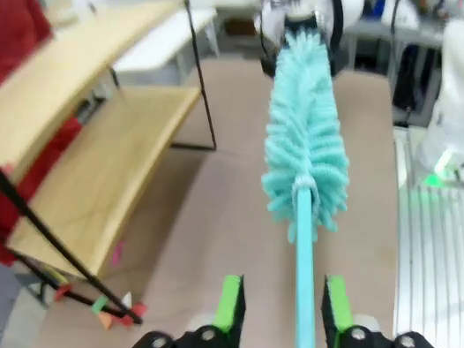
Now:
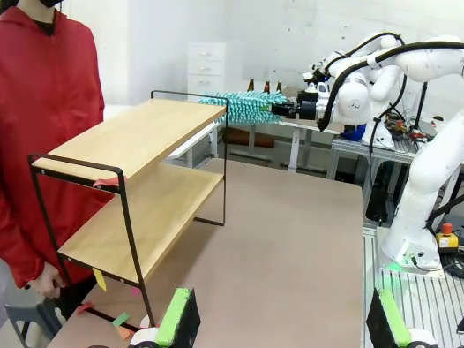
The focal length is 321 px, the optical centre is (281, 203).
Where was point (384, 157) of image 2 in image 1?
[408, 40]
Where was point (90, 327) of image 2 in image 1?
[71, 315]
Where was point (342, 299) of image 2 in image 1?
[372, 244]
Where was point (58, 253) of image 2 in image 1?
[7, 247]
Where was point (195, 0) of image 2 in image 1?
out of view
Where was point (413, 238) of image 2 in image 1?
[456, 146]
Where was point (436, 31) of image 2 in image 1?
out of view
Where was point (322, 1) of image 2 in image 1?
out of view
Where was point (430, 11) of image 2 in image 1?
out of view
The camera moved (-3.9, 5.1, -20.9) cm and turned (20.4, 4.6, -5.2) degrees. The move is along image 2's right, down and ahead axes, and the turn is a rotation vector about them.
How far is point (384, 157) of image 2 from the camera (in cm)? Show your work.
Same point in image 1: (408, 40)
Lens distortion: too large to triangulate
Depth by eye ≈ 197.9 cm
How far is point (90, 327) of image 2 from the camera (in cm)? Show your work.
Same point in image 1: (71, 315)
Lens distortion: too large to triangulate
Depth by eye ≈ 53.9 cm
